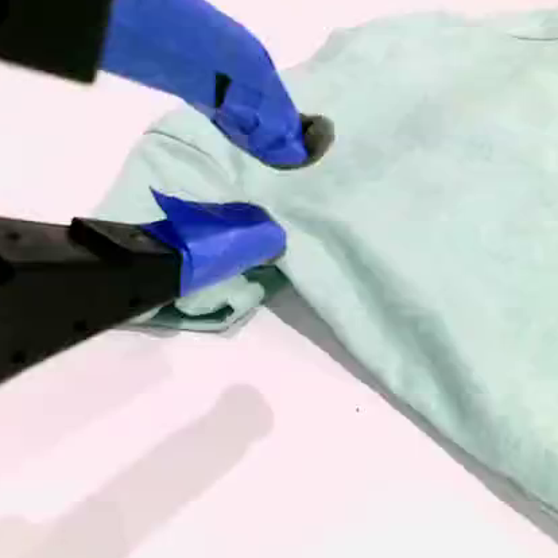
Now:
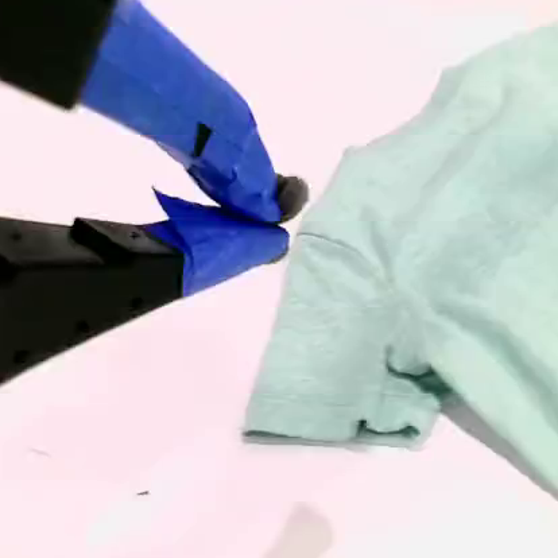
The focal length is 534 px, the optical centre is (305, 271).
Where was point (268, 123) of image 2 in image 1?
hidden
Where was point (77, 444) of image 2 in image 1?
out of view
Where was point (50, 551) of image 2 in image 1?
out of view
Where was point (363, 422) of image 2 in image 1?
[176, 305]
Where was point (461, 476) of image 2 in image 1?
[272, 359]
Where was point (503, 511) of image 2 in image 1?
[309, 393]
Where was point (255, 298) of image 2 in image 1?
[90, 187]
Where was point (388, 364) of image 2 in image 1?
hidden
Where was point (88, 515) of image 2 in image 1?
out of view
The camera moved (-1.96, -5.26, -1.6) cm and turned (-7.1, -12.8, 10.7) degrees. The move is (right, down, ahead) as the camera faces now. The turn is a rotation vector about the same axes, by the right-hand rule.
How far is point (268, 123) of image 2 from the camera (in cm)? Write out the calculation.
Same point in image 1: hidden, so can't triangulate
Depth by eye ≈ 27.2 cm
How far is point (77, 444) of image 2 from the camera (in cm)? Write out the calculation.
Same point in image 1: out of view, so can't triangulate
Depth by eye ≈ 20.3 cm
